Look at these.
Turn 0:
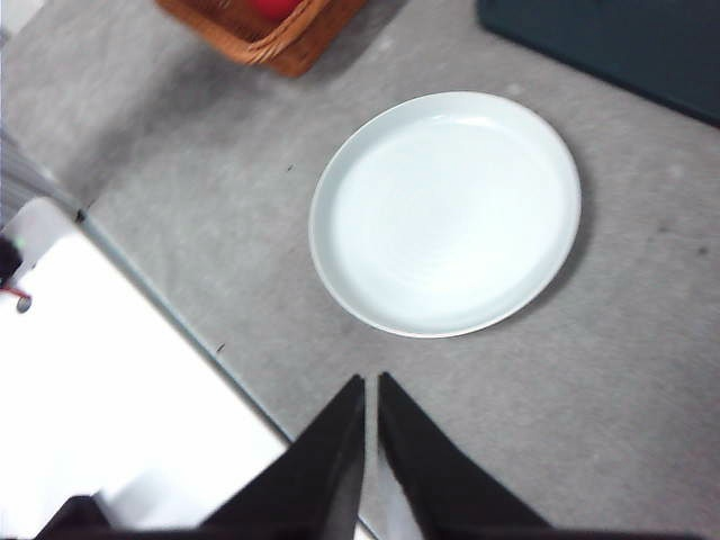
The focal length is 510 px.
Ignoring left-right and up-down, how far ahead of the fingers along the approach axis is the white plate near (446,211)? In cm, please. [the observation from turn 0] ~24.6 centimetres
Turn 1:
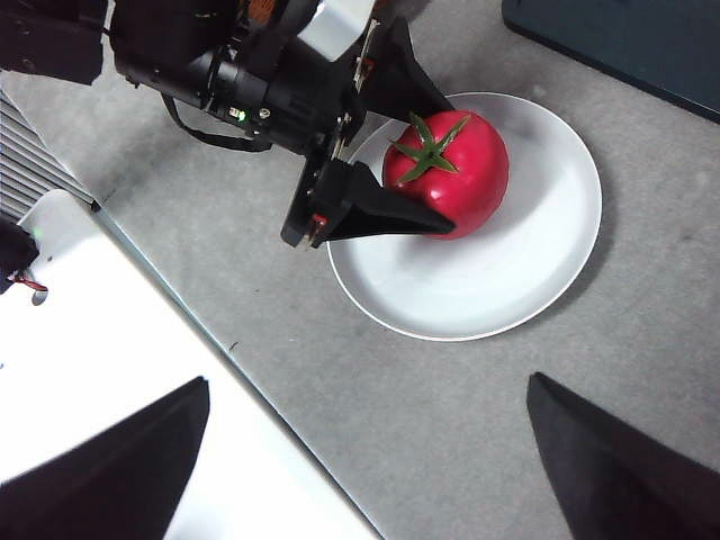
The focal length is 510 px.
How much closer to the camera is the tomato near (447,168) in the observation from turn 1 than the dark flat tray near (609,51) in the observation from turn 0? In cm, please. 6.3 centimetres
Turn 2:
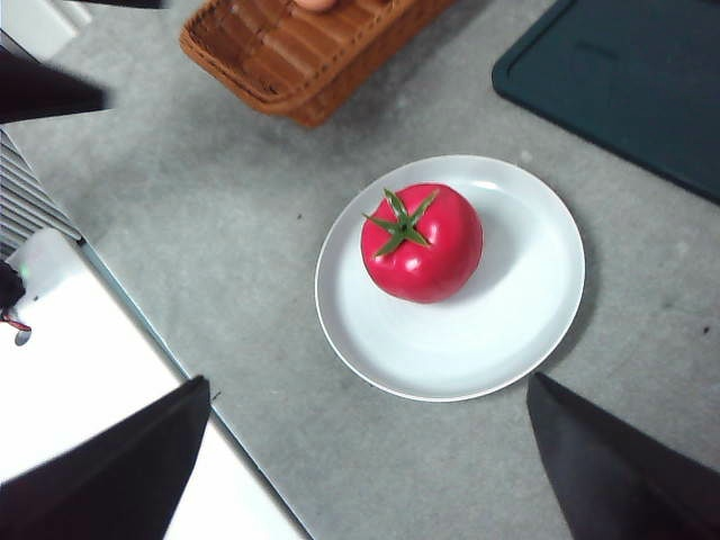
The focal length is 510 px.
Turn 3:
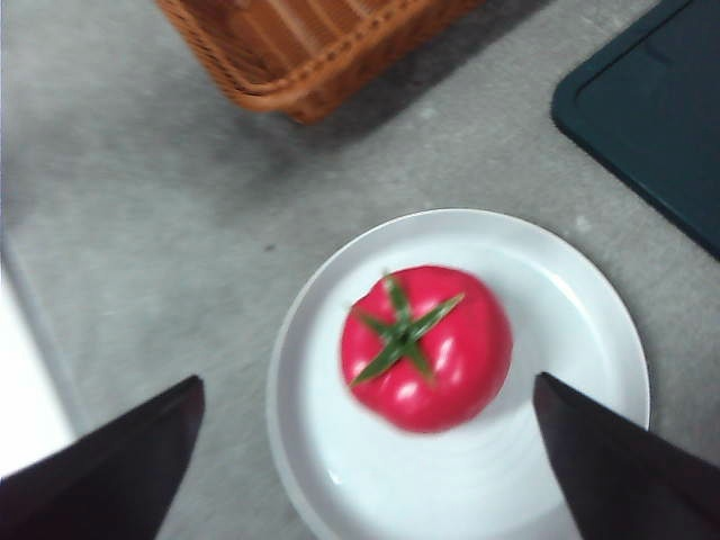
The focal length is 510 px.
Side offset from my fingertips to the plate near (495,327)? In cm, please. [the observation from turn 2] right: 8.3 centimetres
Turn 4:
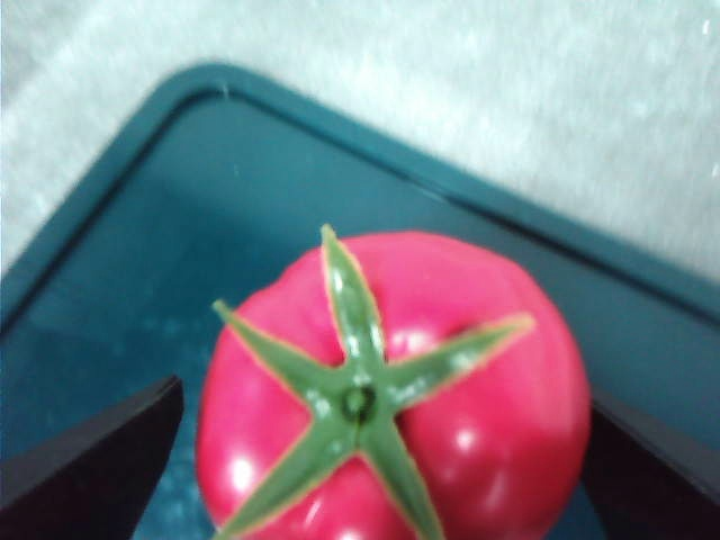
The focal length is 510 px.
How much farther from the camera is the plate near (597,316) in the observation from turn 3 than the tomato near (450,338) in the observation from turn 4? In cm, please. 17.3 centimetres
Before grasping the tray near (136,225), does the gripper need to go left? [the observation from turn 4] yes
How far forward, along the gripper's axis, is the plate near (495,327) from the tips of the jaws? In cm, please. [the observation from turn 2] ~19.6 centimetres
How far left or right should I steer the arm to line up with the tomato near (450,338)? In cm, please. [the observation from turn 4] right: 1.2 centimetres
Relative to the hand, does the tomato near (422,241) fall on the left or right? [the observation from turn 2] right
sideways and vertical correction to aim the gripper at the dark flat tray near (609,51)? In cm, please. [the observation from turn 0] right: 16.8 centimetres, then up: 8.5 centimetres
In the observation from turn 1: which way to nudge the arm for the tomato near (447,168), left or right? right
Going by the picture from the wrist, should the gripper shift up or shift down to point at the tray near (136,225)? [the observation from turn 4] up
